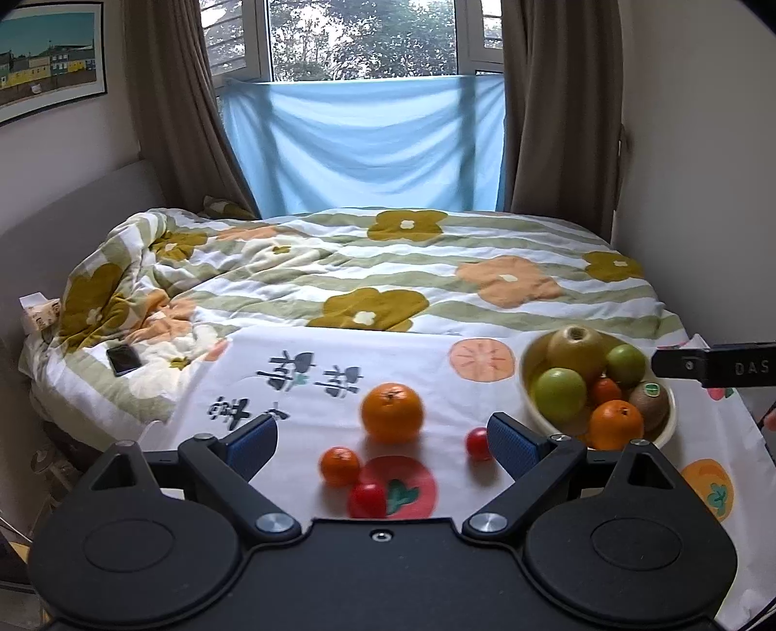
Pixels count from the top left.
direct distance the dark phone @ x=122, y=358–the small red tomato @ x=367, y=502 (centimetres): 82.4
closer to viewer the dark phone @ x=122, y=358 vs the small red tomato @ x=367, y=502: small red tomato
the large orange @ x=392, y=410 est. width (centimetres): 5.7
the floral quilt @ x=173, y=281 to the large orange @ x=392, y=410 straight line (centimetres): 99.9
